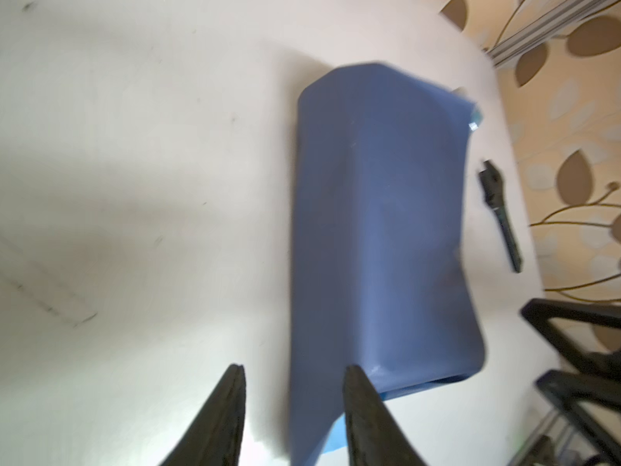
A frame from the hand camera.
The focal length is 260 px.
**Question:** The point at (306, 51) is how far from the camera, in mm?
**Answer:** It's 281 millimeters away.

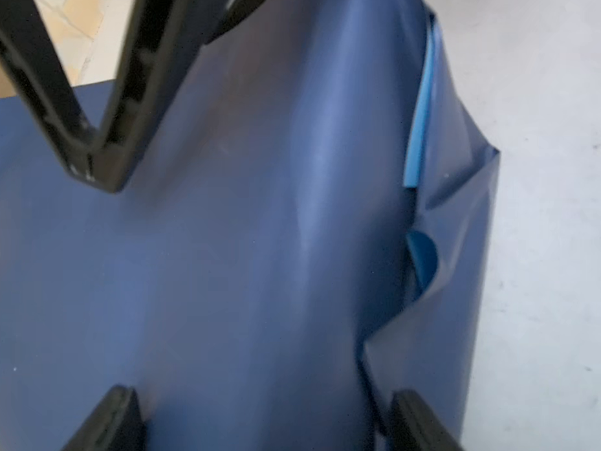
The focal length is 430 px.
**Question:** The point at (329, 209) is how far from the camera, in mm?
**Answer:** It's 88 millimeters away.

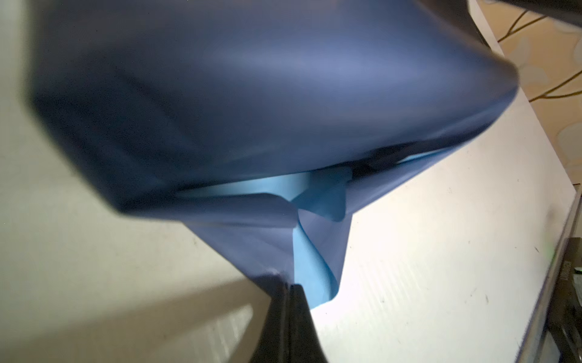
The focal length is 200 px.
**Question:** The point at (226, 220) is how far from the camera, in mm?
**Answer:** It's 97 millimeters away.

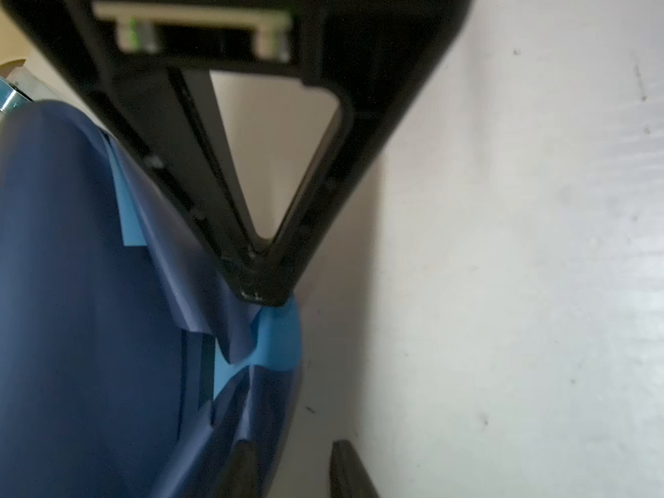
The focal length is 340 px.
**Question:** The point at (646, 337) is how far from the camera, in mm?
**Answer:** It's 94 millimeters away.

